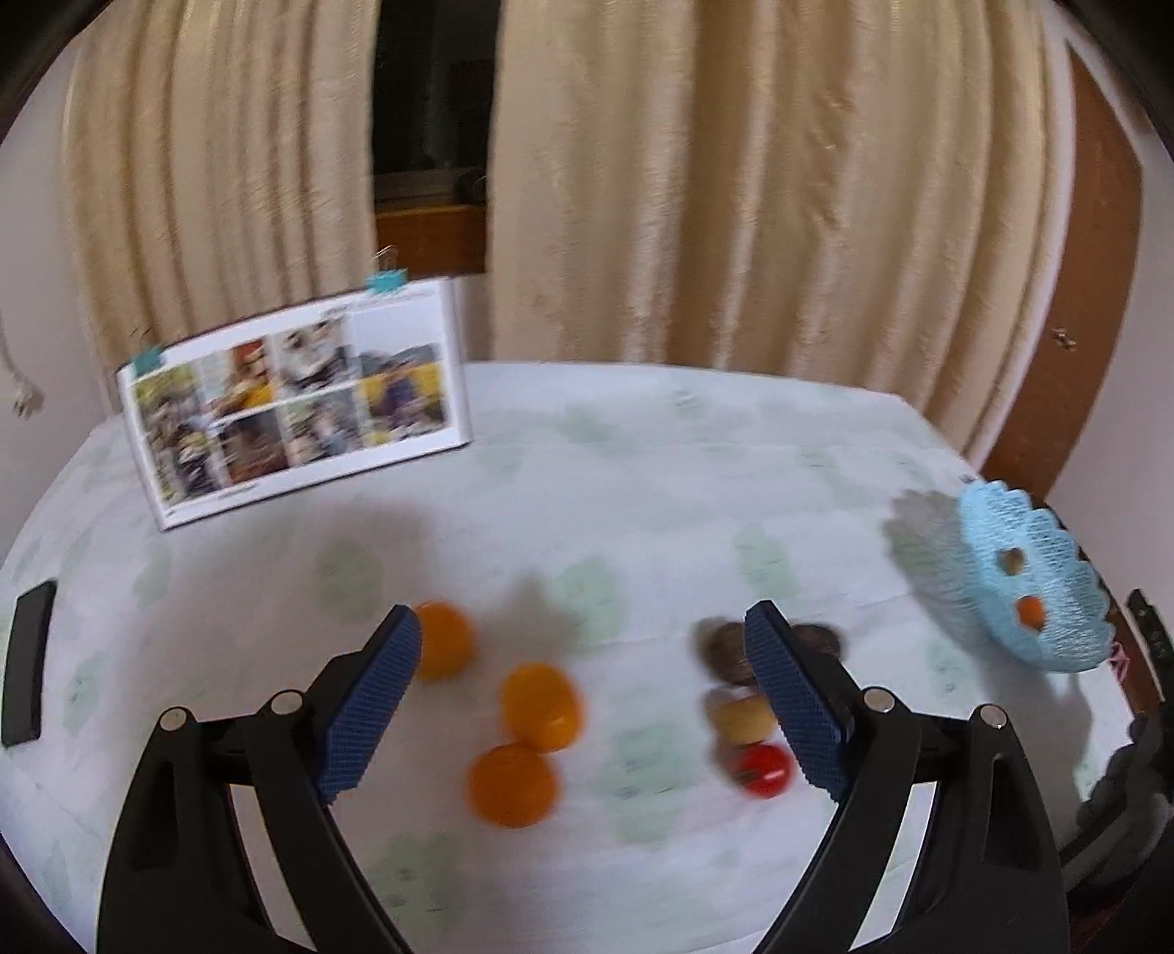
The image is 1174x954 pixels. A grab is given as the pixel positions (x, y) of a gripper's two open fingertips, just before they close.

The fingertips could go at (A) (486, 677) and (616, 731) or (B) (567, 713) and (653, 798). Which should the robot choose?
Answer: A

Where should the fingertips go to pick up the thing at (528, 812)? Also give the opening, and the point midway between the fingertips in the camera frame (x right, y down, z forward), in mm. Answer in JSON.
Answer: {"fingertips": [[472, 736], [591, 770]], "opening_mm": 58, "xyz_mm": [-24, 124, 180]}

